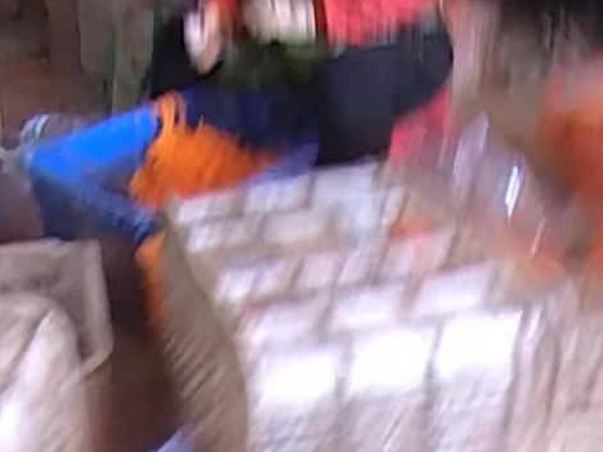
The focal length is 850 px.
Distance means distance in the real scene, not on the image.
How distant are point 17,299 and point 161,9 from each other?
6.059 feet

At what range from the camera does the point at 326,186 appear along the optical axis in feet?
3.120

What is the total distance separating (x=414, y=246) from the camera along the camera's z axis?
0.799 metres

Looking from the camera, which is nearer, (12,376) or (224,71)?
(12,376)

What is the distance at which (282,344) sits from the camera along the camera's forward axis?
68.6 cm

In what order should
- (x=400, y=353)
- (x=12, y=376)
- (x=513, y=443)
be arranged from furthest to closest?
(x=513, y=443)
(x=400, y=353)
(x=12, y=376)

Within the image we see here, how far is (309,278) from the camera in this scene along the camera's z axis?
760mm

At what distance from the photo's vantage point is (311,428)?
0.696 meters

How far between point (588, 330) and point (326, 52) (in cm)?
96.7

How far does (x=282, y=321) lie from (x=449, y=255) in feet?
0.581

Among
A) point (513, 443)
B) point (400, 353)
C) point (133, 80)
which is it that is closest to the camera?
point (400, 353)

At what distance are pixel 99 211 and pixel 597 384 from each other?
2.757 ft

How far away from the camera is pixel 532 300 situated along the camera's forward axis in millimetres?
723

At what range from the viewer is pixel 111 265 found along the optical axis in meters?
1.502

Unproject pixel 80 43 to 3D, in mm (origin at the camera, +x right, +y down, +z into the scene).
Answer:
(-691, -574, 2595)

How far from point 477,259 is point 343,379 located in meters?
0.170

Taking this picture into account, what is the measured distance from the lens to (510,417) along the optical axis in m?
0.761

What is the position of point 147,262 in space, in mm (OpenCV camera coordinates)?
(-232, 55, 1273)

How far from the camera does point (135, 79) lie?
7.702ft

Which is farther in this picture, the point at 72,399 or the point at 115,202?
the point at 115,202

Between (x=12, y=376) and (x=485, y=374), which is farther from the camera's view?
(x=485, y=374)

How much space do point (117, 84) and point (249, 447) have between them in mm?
1840

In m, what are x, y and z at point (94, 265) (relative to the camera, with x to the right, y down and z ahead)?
(-0.318, 0.062, 1.290)
